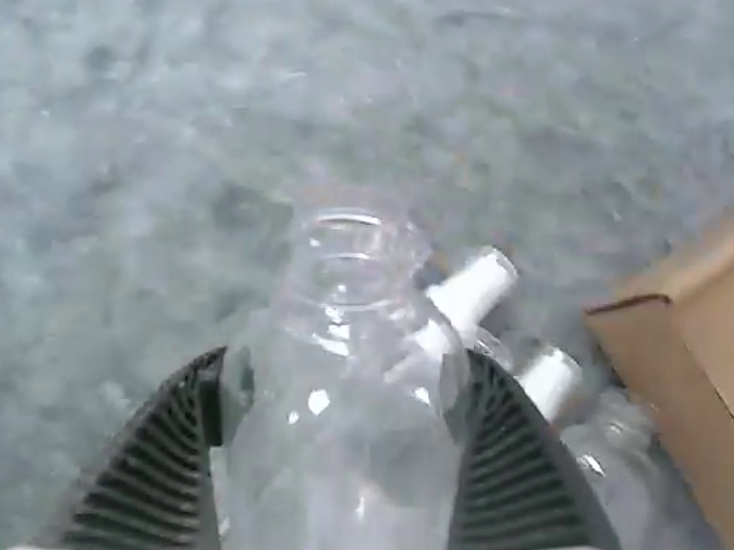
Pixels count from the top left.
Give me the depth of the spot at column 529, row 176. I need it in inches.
Around 10.2 inches.
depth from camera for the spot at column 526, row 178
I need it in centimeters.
The spot at column 526, row 178 sits about 25.7 centimeters away.
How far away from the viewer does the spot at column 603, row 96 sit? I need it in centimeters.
It's about 27.1 centimeters away.
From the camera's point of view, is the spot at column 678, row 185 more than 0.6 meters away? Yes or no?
no
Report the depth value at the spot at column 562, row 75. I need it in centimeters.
That's 27.0 centimeters.
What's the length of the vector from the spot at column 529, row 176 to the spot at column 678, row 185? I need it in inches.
I get 2.6 inches.
